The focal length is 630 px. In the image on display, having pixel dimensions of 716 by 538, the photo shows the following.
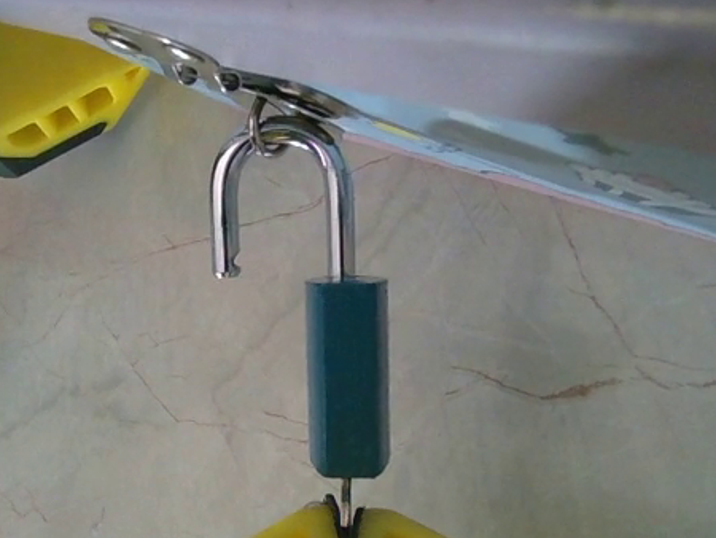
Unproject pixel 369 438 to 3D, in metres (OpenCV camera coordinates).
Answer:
(0.002, 0.022, 0.080)

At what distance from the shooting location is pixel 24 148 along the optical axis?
190mm

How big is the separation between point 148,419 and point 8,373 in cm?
11.2

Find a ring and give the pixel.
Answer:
[255,126]

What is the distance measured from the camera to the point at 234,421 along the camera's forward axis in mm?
154

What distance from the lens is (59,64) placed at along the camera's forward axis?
0.183 m

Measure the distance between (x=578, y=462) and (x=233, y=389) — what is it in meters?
0.089

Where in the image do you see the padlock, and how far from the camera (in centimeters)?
(347,378), 7.9 centimeters

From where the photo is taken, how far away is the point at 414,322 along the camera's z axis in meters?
0.123

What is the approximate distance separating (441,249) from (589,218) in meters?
0.029

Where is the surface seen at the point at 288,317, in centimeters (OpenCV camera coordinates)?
(-1.6, 1.2, 14.7)

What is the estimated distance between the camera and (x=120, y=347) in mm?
196

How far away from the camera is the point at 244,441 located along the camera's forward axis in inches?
5.90

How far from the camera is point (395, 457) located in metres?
0.120

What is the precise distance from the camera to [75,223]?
232 millimetres

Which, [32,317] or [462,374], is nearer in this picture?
[462,374]

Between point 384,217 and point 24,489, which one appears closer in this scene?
point 384,217

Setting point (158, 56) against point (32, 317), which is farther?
point (32, 317)

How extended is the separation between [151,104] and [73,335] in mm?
86
